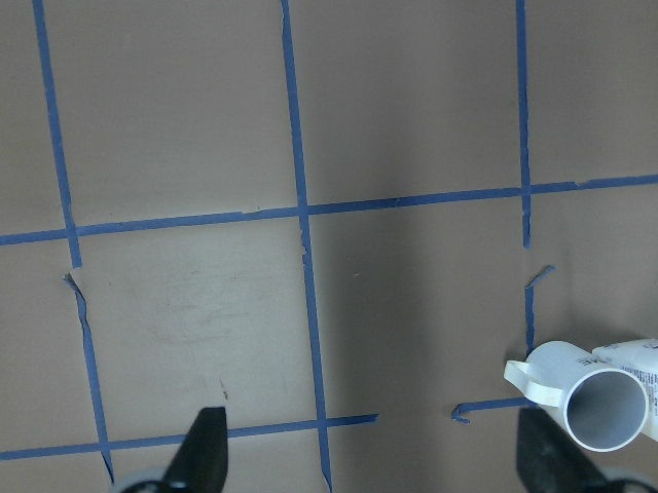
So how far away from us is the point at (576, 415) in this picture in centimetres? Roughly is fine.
50 cm

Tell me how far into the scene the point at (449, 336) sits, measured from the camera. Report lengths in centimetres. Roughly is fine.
53 cm

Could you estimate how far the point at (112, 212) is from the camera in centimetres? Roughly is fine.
49 cm

